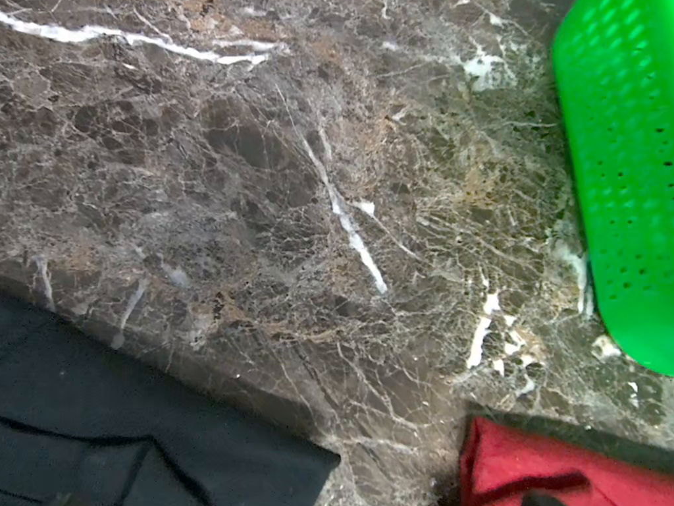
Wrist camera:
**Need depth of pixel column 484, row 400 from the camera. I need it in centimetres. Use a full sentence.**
The camera is separated from pixel column 484, row 400 by 22.1 cm.

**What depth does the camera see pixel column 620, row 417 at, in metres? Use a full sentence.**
Pixel column 620, row 417 appears at a camera distance of 0.236 m.

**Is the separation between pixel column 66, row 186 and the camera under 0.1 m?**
No

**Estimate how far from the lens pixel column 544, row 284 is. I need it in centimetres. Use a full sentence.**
Looking through the camera, pixel column 544, row 284 is about 24.5 cm away.

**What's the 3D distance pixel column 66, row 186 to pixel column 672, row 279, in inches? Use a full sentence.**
In the real scene, pixel column 66, row 186 and pixel column 672, row 279 are separated by 10.5 in, point to point.

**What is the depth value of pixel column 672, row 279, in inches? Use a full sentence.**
The camera sees pixel column 672, row 279 at a depth of 7.6 in.

